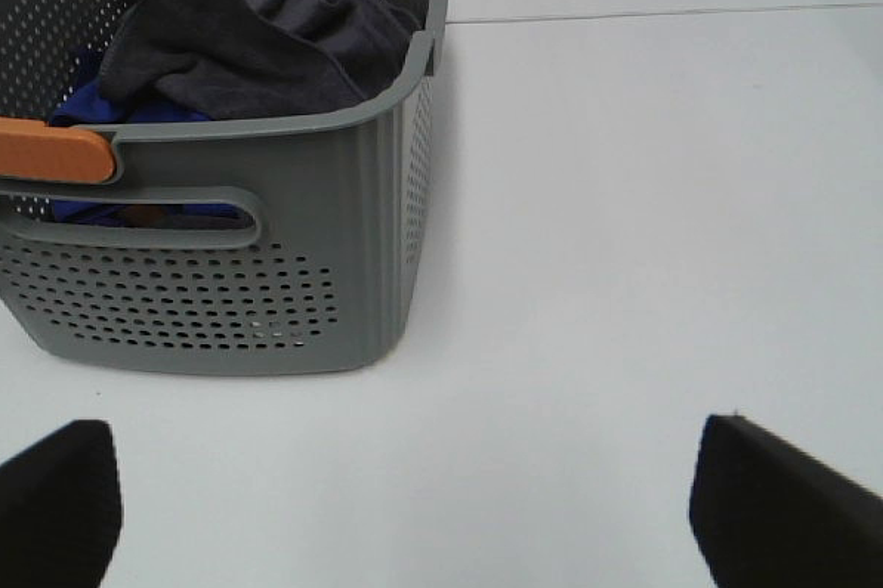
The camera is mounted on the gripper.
How far apart sideways are the gripper tips and the dark charcoal towel at pixel (255, 31), and in what direction? Answer: left: 9.1 cm
I need the approach-axis distance from the fingertips to the grey perforated basket at pixel (204, 288). Answer: 23.8 cm
Across and up/down, how far is the orange handle at pixel (25, 149) from where the TCP is pointing? Answer: left: 14.7 cm and up: 1.7 cm
Is the target, the grey perforated basket at pixel (204, 288), left or right of where the fingers are? Answer: left
Is the dark charcoal towel at pixel (255, 31) beyond where the jaws end up after a 30 cm advance along their pointing direction? Answer: yes
Robot self-check: advance 40 cm in gripper direction; still short of the orange handle at pixel (25, 149)? Answer: no
